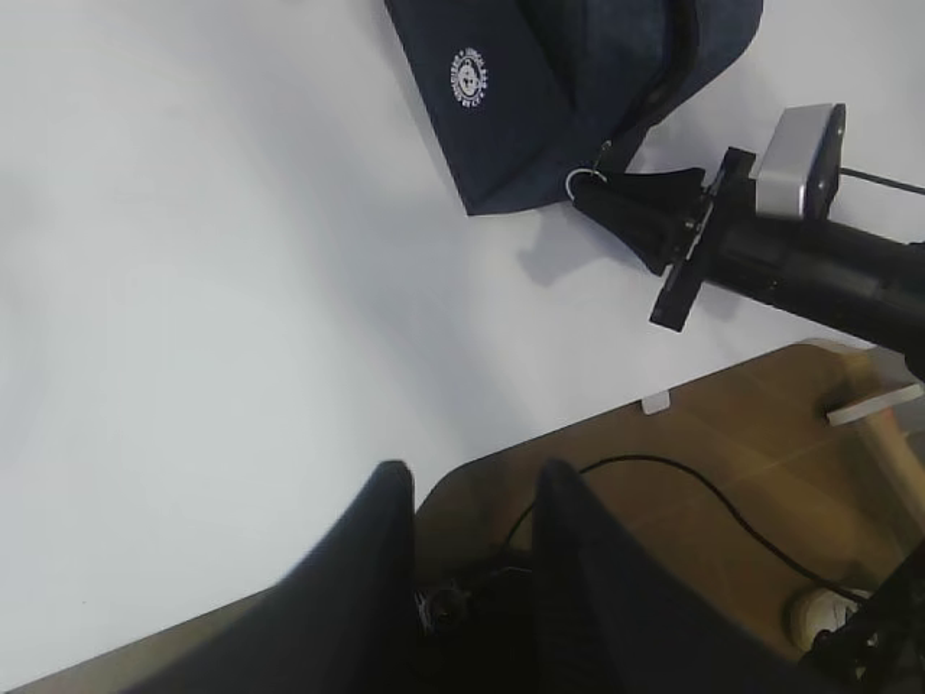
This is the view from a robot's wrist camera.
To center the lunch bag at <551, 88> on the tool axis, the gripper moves 4.5 cm right and 5.2 cm up.
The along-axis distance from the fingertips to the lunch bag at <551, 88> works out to 31.8 cm.
